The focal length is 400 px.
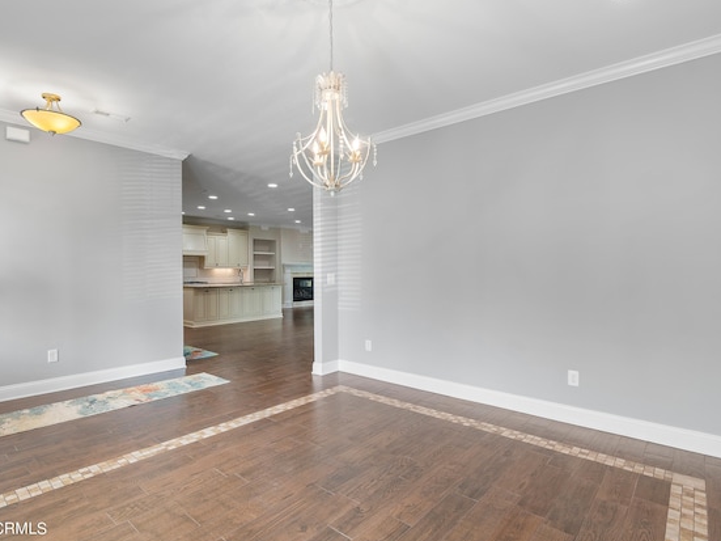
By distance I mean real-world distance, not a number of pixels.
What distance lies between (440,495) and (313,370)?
271cm

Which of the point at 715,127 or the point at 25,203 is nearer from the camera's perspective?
the point at 715,127

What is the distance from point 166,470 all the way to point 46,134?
366 centimetres

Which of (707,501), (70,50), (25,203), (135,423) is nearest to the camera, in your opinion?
(707,501)

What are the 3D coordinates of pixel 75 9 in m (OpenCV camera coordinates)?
(-1.64, -1.50, 2.24)

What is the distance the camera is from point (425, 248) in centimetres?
410

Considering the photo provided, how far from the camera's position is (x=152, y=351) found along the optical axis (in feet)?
15.6

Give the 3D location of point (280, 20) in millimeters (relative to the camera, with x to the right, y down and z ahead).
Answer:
(-485, -1509, 2388)

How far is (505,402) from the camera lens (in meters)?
3.56

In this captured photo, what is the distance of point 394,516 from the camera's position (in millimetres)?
2029

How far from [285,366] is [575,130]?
4.09m

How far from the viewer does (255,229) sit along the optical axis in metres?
11.6

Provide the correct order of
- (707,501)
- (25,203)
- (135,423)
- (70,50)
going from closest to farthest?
(707,501) → (70,50) → (135,423) → (25,203)

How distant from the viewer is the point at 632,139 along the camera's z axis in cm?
300

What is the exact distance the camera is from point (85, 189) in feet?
13.8

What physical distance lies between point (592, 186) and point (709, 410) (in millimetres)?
1739

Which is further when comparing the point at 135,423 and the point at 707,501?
the point at 135,423

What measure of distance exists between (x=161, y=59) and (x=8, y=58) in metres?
1.06

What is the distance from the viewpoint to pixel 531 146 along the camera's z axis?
11.3 ft

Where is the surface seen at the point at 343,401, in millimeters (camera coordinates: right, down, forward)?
(-167, 1257, 3775)

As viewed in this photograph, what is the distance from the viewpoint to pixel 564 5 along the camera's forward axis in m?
2.32

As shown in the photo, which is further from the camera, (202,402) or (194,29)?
(202,402)

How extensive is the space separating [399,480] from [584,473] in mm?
1152
